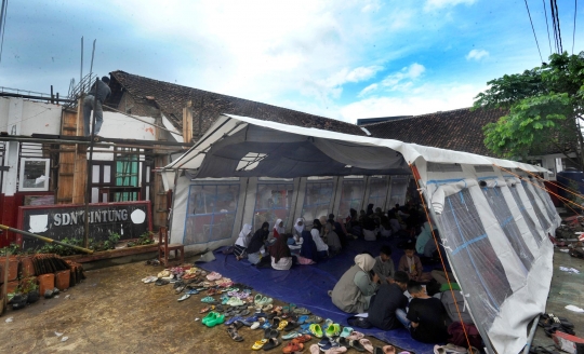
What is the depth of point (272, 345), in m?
3.229
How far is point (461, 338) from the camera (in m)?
3.016
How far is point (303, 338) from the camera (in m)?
3.334
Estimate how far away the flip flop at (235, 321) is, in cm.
379.6
